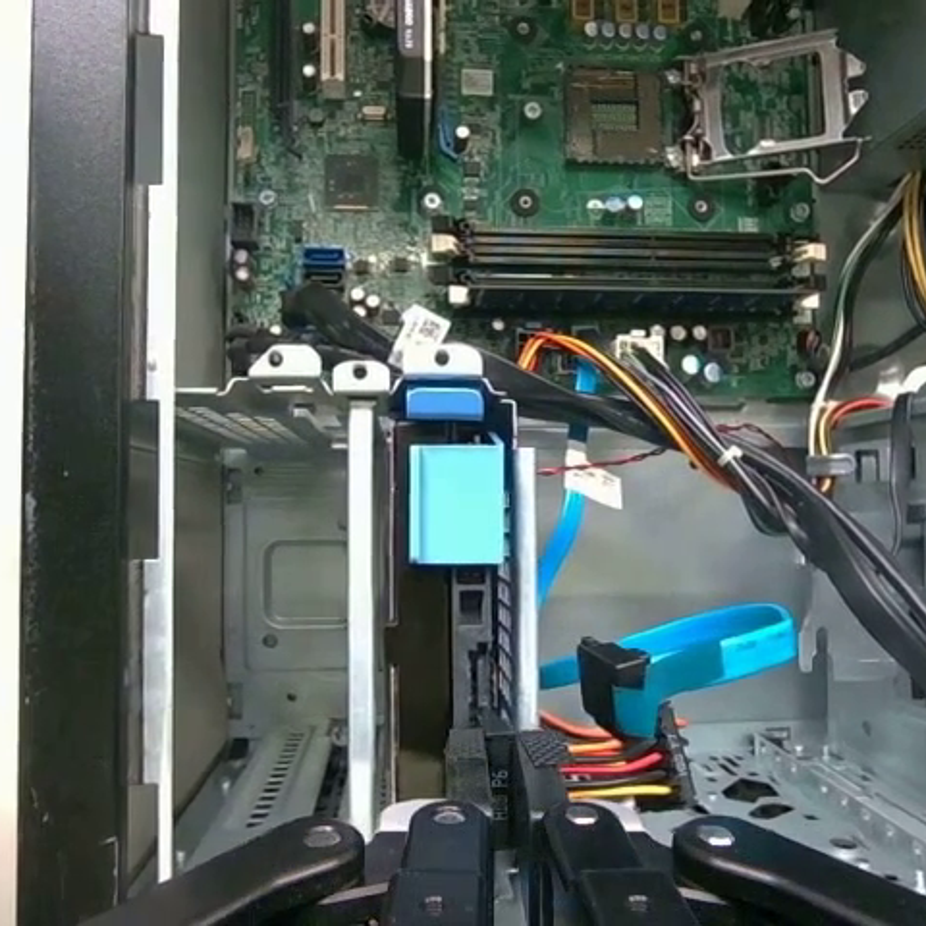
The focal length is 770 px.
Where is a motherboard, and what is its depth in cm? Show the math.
Location: (467, 159)
Edge pixels: (232, 199), (811, 199)
Size in the image = 811 - 232 = 579 px
Physical size: about 24.1 cm
Distance from the camera = focal length * physical size / size in the image = 770 * 24.1 / 579 = 32.1 cm
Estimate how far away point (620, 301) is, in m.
0.297
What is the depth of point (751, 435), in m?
0.324
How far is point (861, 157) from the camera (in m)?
0.305
